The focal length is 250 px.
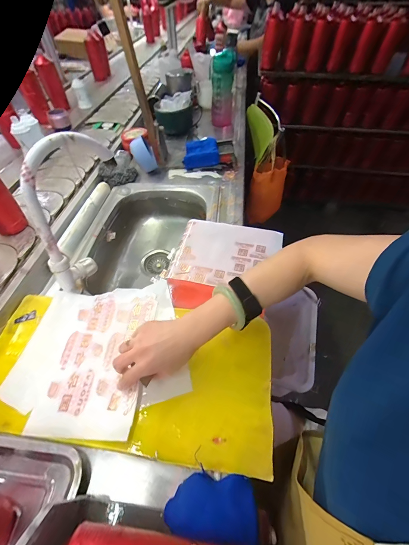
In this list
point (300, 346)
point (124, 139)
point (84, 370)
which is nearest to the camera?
point (84, 370)

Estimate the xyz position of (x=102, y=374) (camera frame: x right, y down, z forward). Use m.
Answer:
(-0.177, 0.177, 0.425)

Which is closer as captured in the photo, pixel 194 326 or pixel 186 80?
pixel 194 326

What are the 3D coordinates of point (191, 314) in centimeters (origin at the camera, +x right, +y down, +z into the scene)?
(-2.0, 6.2, 36.5)

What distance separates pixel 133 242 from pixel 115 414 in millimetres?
487

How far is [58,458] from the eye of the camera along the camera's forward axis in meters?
0.354

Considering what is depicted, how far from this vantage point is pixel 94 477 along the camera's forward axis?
0.458m

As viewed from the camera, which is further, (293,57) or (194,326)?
(293,57)

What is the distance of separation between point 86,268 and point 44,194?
1.278 feet

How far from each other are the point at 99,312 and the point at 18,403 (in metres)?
0.189

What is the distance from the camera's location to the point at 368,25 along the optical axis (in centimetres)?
128.0

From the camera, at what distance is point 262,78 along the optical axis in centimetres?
133.9

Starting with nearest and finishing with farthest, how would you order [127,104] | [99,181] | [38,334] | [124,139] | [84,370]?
[84,370] → [38,334] → [99,181] → [124,139] → [127,104]

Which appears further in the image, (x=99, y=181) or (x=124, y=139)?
(x=124, y=139)

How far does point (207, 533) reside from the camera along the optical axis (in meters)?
0.269

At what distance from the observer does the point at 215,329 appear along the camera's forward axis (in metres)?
0.365

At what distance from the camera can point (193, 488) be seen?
0.308 meters

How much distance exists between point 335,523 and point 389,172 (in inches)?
80.51

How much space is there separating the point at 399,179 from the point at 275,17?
50.22 inches

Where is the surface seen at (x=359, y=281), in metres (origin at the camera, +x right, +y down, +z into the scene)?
(0.179, 0.010, 0.284)

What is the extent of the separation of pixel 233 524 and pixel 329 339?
1.063 m

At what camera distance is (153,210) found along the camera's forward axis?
0.816m

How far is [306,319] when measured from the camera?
1.046 m
